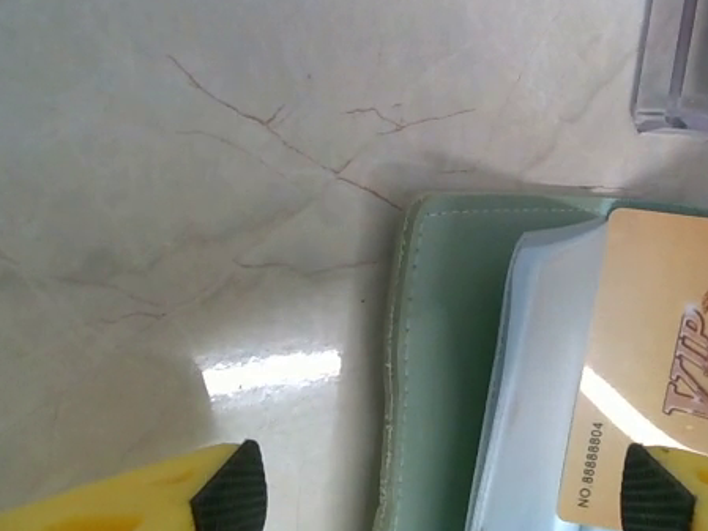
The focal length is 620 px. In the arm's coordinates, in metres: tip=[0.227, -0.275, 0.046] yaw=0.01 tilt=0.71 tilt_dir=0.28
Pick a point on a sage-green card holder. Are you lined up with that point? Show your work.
Sage-green card holder: at (435, 402)
Going straight down, the gripper lands at: (339, 400)
Gap right in the image: about 0.019 m
Gap up in the image: about -0.005 m
Image right, in the arm's axes = (cos(yaw), sin(yaw)) = (cos(0.01), sin(0.01)) = (1.000, 0.010)
Image up, in the arm's axes = (-sin(yaw), cos(yaw)) = (-0.010, 1.000)
Move = gap right * image right + gap up * image up = 0.019 * (1.000, 0.010) + (-0.005) * (-0.010, 1.000) = (0.019, -0.005) m
Target = tip + move = (0.227, -0.275) + (0.019, -0.005) = (0.246, -0.280) m
Length of the move = sqrt(0.019^2 + (-0.005)^2) = 0.01965 m
Lined up (within 0.02 m)? 0.01965 < 0.02, so yes
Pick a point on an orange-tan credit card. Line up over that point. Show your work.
Orange-tan credit card: at (704, 323)
Going straight down, the gripper lands at: (339, 400)
Gap right in the image: about 0.087 m
Gap up in the image: about -0.001 m
Image right, in the arm's axes = (cos(yaw), sin(yaw)) = (cos(0.01), sin(0.01)) = (1.000, 0.010)
Image up, in the arm's axes = (-sin(yaw), cos(yaw)) = (-0.010, 1.000)
Move = gap right * image right + gap up * image up = 0.087 * (1.000, 0.010) + (-0.001) * (-0.010, 1.000) = (0.087, 0.000) m
Target = tip + move = (0.227, -0.275) + (0.087, 0.000) = (0.314, -0.275) m
Length of the move = sqrt(0.087^2 + 0.000^2) = 0.087 m
Lined up before moving (within 0.02 m)? 0.087 >= 0.02, so no
